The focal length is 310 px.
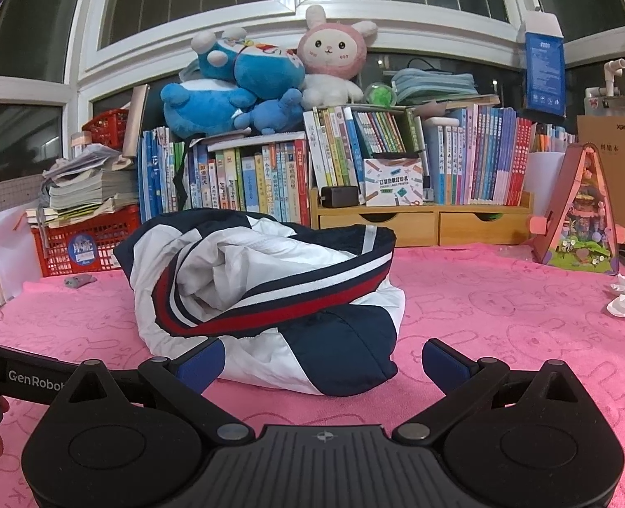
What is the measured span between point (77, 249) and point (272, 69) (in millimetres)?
586

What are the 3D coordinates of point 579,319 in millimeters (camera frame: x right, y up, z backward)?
(336, -78, -274)

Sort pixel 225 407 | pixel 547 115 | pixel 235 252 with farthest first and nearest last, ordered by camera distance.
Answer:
pixel 547 115
pixel 235 252
pixel 225 407

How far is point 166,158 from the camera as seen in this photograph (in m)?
0.554

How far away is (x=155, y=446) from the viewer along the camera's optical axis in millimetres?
46

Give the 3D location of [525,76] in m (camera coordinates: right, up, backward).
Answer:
(0.492, 0.428, -0.505)

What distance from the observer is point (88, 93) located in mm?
679

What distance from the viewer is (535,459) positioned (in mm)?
37

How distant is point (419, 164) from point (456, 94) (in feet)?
0.769

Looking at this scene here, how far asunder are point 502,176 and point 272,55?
1.818 feet

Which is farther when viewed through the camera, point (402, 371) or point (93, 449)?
point (402, 371)

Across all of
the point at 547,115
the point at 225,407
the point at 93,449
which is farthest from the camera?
the point at 547,115

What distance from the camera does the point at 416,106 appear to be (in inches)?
22.93

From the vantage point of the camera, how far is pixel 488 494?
33mm

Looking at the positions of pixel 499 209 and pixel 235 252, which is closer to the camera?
pixel 235 252

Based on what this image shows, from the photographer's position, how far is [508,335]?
0.277m

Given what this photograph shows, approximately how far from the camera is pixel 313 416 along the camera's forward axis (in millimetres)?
206

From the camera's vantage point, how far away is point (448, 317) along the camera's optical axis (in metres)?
0.328

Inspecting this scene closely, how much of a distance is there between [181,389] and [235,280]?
0.759ft

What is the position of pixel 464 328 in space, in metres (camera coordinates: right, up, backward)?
(0.167, -0.081, -0.305)

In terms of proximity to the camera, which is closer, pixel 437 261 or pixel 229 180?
pixel 437 261

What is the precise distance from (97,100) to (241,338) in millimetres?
932

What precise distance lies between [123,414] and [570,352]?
0.358 meters
